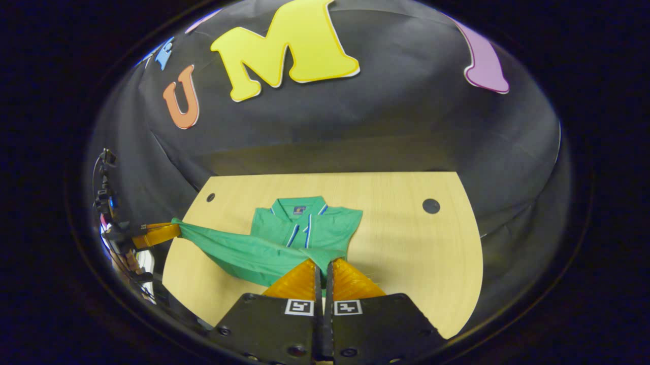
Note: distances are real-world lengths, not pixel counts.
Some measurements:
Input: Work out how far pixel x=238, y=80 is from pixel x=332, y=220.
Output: About 50.3 centimetres, straight-line.
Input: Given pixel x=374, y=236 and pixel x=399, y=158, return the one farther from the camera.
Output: Pixel x=399, y=158 is the more distant one.
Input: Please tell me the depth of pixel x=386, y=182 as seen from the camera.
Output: About 50.2 centimetres.
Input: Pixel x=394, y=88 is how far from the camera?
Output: I'd estimate 25.4 centimetres.
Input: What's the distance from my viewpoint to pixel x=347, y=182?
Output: I'd estimate 53.6 centimetres.
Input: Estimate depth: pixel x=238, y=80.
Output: The camera is 28.6 centimetres from pixel x=238, y=80.
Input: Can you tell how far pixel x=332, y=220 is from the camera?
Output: About 43.2 centimetres.
